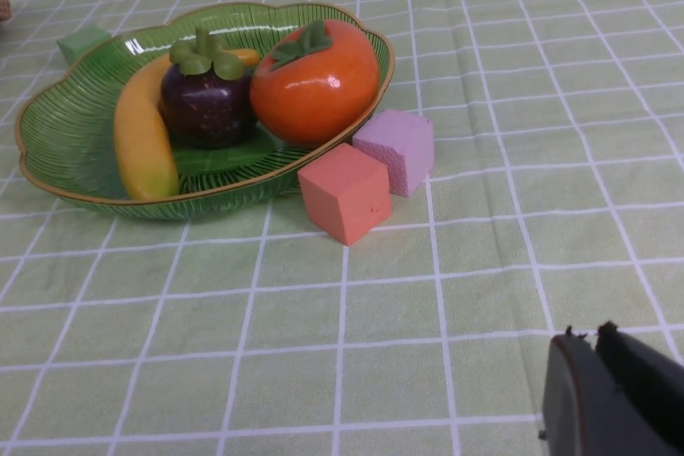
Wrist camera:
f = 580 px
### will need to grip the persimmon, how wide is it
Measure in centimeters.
8.0 centimeters

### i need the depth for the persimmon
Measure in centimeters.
31.8 centimeters

